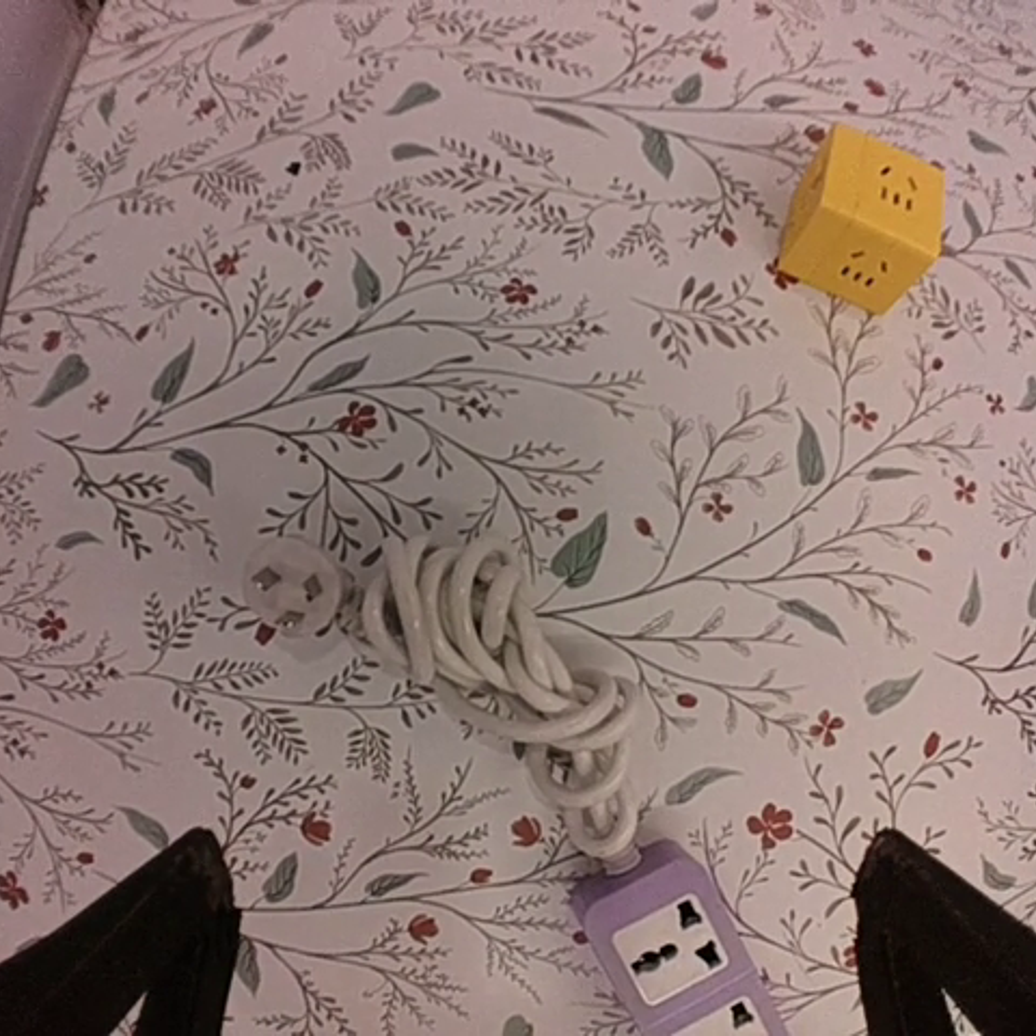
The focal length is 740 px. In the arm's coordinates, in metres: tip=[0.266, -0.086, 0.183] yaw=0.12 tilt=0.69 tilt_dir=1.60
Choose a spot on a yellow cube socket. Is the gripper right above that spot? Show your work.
Yellow cube socket: at (860, 216)
Where the gripper would land: (507, 764)
Gap right in the image ≈ 0.143 m
Gap up in the image ≈ 0.214 m
Image right, in the arm's axes = (cos(yaw), sin(yaw)) = (cos(0.12), sin(0.12)) = (0.993, 0.120)
Image up, in the arm's axes = (-sin(yaw), cos(yaw)) = (-0.120, 0.993)
Move = gap right × image right + gap up × image up = 0.143 × (0.993, 0.120) + 0.214 × (-0.120, 0.993) = (0.116, 0.230) m
New position = tip + move = (0.266, -0.086) + (0.116, 0.230) = (0.382, 0.144) m
Length of the move = √(0.116² + 0.230²) = 0.258 m
Lined up (within 0.02 m)? 0.258 ≥ 0.02, so no
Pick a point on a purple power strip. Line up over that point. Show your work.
Purple power strip: at (691, 970)
Where the gripper would land: (507, 764)
Gap right in the image ≈ 0.065 m
Gap up in the image ≈ -0.077 m
Image right, in the arm's axes = (cos(yaw), sin(yaw)) = (cos(0.12), sin(0.12)) = (0.993, 0.120)
Image up, in the arm's axes = (-sin(yaw), cos(yaw)) = (-0.120, 0.993)
Move = gap right × image right + gap up × image up = 0.065 × (0.993, 0.120) + (-0.077) × (-0.120, 0.993) = (0.074, -0.069) m
New position = tip + move = (0.266, -0.086) + (0.074, -0.069) = (0.340, -0.155) m
Length of the move = √(0.074² + (-0.069)²) = 0.101 m
Lined up to begin with (within 0.02 m)? 0.101 ≥ 0.02, so no
